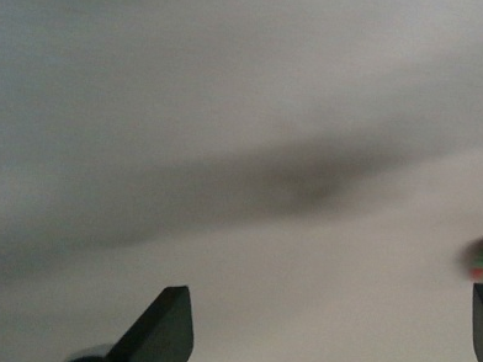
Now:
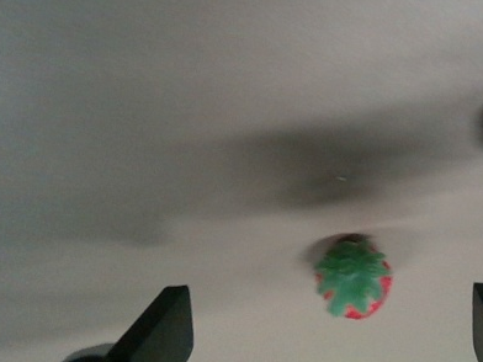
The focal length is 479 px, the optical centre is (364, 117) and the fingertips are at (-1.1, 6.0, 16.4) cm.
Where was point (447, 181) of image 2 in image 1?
out of view
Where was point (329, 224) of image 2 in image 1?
[475, 228]
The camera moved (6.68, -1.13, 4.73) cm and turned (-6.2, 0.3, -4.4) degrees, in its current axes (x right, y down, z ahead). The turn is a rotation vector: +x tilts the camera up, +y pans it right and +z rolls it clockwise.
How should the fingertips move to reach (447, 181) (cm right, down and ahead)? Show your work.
Same point in image 1: out of view, so can't triangulate
Depth ≈ 19.1 cm
Right of the camera = (x - centre x) × depth / focal length = (447 - 364) × 19.1 / 479 = 3.3 cm
Down from the camera = (y - centre y) × depth / focal length = (181 - 117) × 19.1 / 479 = 2.6 cm
From the fingertips = (right, down, depth) - fingertips = (3.3, 2.6, 19.1) - (-1.1, 6.0, 16.4) = (4.4, -3.4, 2.7) cm
Is that point where the fingertips would close? no
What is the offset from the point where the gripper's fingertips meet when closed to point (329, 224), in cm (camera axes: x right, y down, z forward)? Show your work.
Same point in image 1: (475, 228)
Lens distortion: small
Corrected for the turn = (475, 228) rotated by (6.2, -0.3, 4.4) degrees = (464, 182)
Shift in x = 464 - 329 = 135 px
Pixels from centre = 464 - 364 = 100 px
Depth = (focal length × move right - pixels from centre × move ahead) / shift = (479 × 6.68 - 100 × 4.73) / 135 = (3199.72 - 473) / 135 = 2726.72 / 135 = 20.2 cm
Right of the camera = (x - centre x) × depth / focal length = (329 - 364) × 20.2 / 479 = -1.5 cm
Down from the camera = (y - centre y) × depth / focal length = (224 - 117) × 20.2 / 479 = 4.5 cm
From the fingertips = (right, down, depth) - fingertips = (-1.5, 4.5, 20.2) - (-1.1, 6.0, 16.4) = (-0.4, -1.5, 3.8) cm
Is that point where the fingertips would close? no
